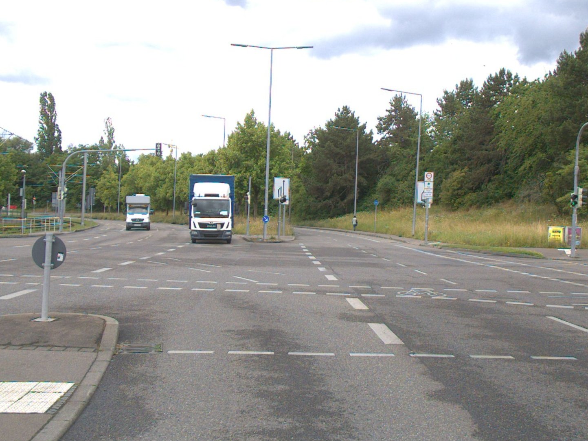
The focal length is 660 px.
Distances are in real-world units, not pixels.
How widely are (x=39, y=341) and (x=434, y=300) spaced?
728cm

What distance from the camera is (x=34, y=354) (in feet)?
22.6

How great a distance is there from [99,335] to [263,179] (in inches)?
2030

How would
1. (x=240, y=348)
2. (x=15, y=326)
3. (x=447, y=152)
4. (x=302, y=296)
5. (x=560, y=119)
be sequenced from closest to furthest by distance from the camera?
(x=240, y=348) < (x=15, y=326) < (x=302, y=296) < (x=560, y=119) < (x=447, y=152)

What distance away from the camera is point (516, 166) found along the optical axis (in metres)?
65.5

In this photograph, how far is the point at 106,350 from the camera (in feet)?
23.7

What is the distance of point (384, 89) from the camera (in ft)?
173

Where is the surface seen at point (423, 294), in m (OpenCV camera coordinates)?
(2.61, 1.42, 13.24)

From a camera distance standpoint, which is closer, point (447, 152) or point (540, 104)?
point (540, 104)

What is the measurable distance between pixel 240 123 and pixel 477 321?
5163 cm

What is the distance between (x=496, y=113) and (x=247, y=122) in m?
22.5

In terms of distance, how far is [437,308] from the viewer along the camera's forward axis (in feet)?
36.9

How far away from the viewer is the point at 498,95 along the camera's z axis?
220 feet

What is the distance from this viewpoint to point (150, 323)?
910 cm

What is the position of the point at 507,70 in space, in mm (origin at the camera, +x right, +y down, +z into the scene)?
(22106, -14792, 67709)

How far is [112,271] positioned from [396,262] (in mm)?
10790

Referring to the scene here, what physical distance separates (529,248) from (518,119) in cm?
2683

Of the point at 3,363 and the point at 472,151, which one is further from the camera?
the point at 472,151

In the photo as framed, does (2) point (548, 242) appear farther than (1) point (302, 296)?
Yes

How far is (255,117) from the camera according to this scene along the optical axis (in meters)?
60.7

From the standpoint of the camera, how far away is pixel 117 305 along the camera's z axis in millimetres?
10807

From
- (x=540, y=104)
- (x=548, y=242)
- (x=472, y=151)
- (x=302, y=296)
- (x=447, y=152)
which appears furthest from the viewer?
(x=447, y=152)

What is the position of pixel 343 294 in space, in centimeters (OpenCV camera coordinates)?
(98, 141, 1310)
